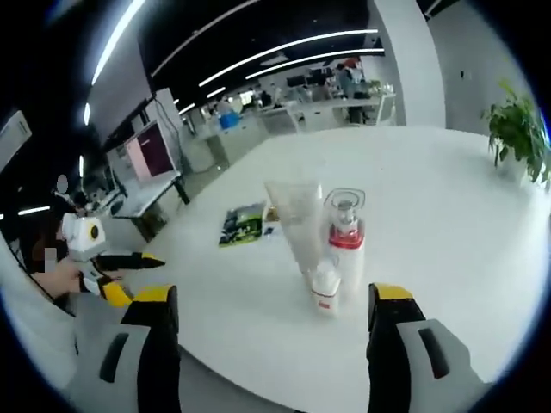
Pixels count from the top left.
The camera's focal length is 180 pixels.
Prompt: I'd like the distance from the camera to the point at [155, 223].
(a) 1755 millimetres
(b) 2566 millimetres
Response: a

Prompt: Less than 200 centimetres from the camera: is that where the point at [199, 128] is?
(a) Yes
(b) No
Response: b

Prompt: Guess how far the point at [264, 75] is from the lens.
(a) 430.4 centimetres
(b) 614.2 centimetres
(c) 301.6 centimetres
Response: a

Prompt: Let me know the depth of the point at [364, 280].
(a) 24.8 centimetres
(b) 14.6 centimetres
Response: a

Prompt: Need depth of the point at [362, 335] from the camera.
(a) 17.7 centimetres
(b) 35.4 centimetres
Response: a

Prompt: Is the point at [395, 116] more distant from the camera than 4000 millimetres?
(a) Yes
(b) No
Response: b

